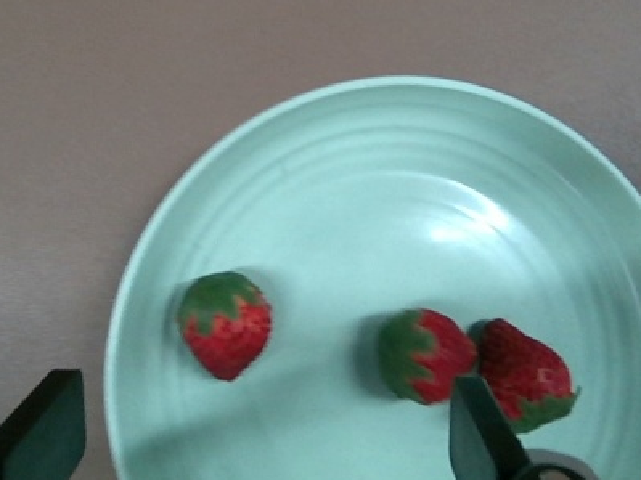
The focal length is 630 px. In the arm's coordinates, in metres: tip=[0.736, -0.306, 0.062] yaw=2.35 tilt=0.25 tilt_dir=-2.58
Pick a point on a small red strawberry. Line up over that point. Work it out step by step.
Small red strawberry: at (225, 312)
Spot straight below the gripper: (270, 373)
Offset right in the picture ≈ -0.014 m
Offset up in the picture ≈ 0.023 m
Picture right, in the arm's axes = (cos(yaw), sin(yaw)) = (cos(2.35), sin(2.35)) = (-0.703, 0.711)
Picture up, in the arm's axes = (-sin(yaw), cos(yaw)) = (-0.711, -0.703)
Move = offset right × picture right + offset up × picture up = -0.014 × (-0.703, 0.711) + 0.023 × (-0.711, -0.703) = (-0.007, -0.026) m
New position = tip + move = (0.736, -0.306) + (-0.007, -0.026) = (0.729, -0.332) m
Length of the move = √((-0.007)² + (-0.026)²) = 0.027 m
Lined up before moving (within 0.02 m)? 0.027 ≥ 0.02, so no
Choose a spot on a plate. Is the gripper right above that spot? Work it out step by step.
Plate: at (371, 198)
Spot straight below the gripper: (270, 373)
Offset right in the picture ≈ 0.039 m
Offset up in the picture ≈ 0.062 m
Picture right, in the arm's axes = (cos(yaw), sin(yaw)) = (cos(2.35), sin(2.35)) = (-0.703, 0.711)
Picture up, in the arm's axes = (-sin(yaw), cos(yaw)) = (-0.711, -0.703)
Move = offset right × picture right + offset up × picture up = 0.039 × (-0.703, 0.711) + 0.062 × (-0.711, -0.703) = (-0.071, -0.016) m
New position = tip + move = (0.736, -0.306) + (-0.071, -0.016) = (0.665, -0.322) m
Length of the move = √((-0.071)² + (-0.016)²) = 0.073 m
Lined up (within 0.02 m)? 0.073 ≥ 0.02, so no
